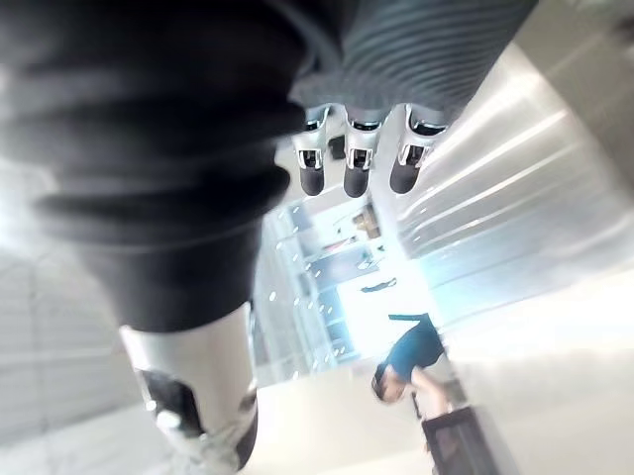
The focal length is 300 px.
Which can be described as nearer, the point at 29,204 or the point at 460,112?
the point at 29,204

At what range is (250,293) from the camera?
0.249 feet

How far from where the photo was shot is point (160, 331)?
0.07 metres

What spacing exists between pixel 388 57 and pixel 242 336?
0.08 metres

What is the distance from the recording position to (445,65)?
0.07 metres

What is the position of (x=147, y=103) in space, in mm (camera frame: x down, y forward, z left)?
(-22, 45, 24)

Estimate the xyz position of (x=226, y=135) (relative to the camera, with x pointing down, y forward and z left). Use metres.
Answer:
(-0.019, 0.051, 0.014)

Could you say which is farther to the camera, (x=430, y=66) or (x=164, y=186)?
(x=430, y=66)

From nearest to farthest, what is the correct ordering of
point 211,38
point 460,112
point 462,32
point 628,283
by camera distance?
point 211,38 → point 462,32 → point 460,112 → point 628,283

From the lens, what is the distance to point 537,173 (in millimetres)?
315

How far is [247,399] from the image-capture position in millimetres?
84

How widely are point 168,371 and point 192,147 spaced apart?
0.05 m

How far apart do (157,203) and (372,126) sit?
0.12 m

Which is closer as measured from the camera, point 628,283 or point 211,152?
point 211,152

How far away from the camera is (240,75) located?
0.05 metres

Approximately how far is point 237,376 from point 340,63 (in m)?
0.08

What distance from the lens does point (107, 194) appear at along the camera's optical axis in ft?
0.17

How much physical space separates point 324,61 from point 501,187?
35.6 cm

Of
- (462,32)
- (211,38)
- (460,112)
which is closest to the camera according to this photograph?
(211,38)

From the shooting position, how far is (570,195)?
298 millimetres

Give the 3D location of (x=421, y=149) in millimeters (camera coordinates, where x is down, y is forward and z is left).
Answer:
(-48, 144, -54)

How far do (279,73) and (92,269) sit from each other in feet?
0.17

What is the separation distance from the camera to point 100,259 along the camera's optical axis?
0.06 m
